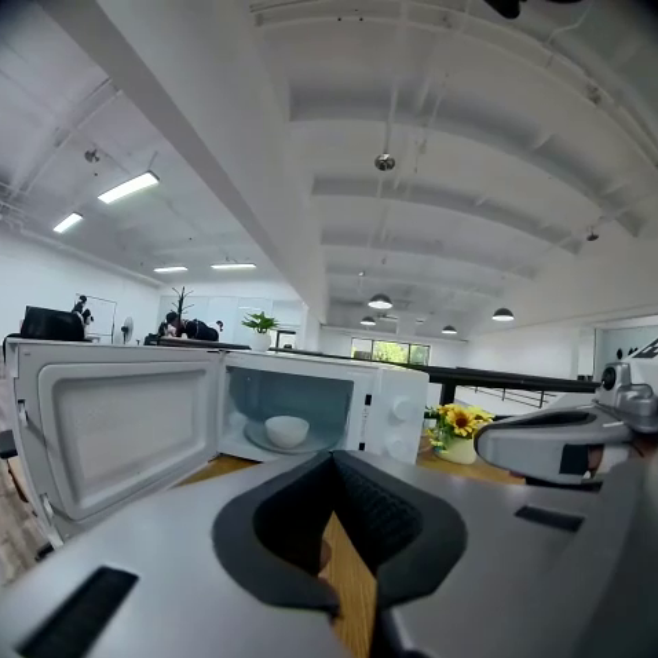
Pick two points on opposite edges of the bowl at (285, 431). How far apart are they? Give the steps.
True size ~ 9.3 cm
Edge pixels: (266, 432), (307, 432)
Apparent size = 307 - 266 = 41 px
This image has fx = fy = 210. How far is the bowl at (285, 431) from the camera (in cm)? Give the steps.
Depth = focal length * true size / apparent size = 210 * 9.3 / 41 = 47.6 cm
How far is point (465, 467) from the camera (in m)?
0.471
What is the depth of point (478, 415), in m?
0.505
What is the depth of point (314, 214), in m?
3.421
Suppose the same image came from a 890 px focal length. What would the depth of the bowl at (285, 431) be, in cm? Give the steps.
Depth = focal length * true size / apparent size = 890 * 9.3 / 41 = 201.9 cm
